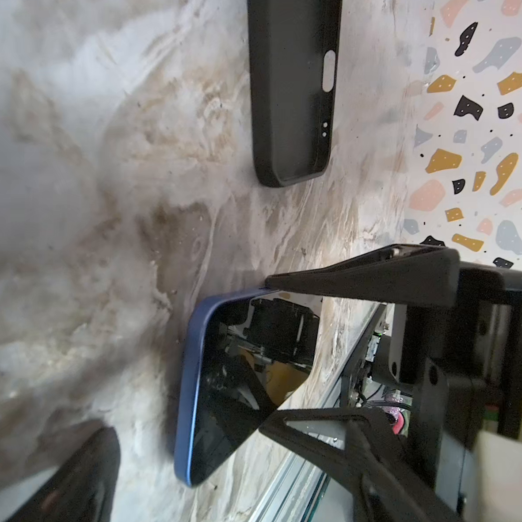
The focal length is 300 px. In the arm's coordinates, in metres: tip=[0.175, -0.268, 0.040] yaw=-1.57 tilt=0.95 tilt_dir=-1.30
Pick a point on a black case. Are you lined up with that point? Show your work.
Black case: pixel (294, 24)
Spot straight below the gripper: (158, 406)
Offset right in the picture ≈ 0.091 m
Offset up in the picture ≈ 0.147 m
Picture right, in the arm's axes = (cos(yaw), sin(yaw)) = (cos(-1.57), sin(-1.57)) = (0.001, -1.000)
Picture up, in the arm's axes = (-sin(yaw), cos(yaw)) = (1.000, 0.001)
Move = offset right × picture right + offset up × picture up = 0.091 × (0.001, -1.000) + 0.147 × (1.000, 0.001) = (0.147, -0.091) m
Target = tip + move = (0.175, -0.268) + (0.147, -0.091) = (0.322, -0.359) m
Distance to move = √(0.147² + (-0.091)²) = 0.173 m
Lined up (within 0.02 m)? 0.173 ≥ 0.02, so no
